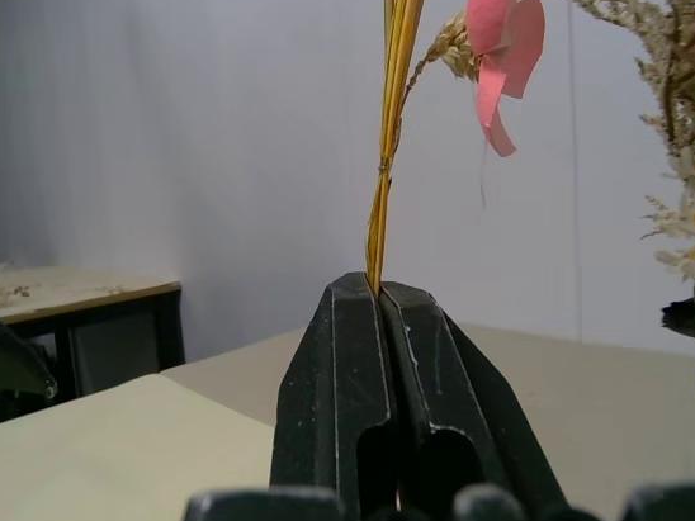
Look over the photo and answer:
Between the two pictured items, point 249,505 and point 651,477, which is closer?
point 249,505

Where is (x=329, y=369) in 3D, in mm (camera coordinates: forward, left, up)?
(67, 2, -14)

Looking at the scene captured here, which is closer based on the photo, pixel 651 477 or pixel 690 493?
pixel 690 493

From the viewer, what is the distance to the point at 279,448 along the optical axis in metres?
0.061

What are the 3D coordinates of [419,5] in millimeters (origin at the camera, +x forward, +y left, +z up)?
(93, -14, 48)

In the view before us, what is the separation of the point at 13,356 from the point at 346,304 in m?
0.183

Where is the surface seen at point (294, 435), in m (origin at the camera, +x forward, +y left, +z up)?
(0.061, 0.006, -0.021)

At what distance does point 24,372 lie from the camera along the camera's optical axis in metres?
0.196

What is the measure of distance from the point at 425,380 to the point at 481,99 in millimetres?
72

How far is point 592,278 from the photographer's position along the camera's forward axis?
65.1cm

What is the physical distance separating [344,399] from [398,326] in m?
0.017

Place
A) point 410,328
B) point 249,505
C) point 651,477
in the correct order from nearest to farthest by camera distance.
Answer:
point 249,505 → point 410,328 → point 651,477

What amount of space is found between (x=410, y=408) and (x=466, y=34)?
3.21 inches

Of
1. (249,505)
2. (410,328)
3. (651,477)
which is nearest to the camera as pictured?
(249,505)

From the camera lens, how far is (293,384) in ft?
0.222

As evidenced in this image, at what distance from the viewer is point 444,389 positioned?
64 mm

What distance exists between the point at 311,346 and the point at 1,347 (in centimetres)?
18.5

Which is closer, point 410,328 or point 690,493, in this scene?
point 690,493

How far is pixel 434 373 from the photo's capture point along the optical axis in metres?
0.066

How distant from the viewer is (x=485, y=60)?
0.106 m

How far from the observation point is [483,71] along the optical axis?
0.107 metres

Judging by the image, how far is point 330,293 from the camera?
0.275 ft
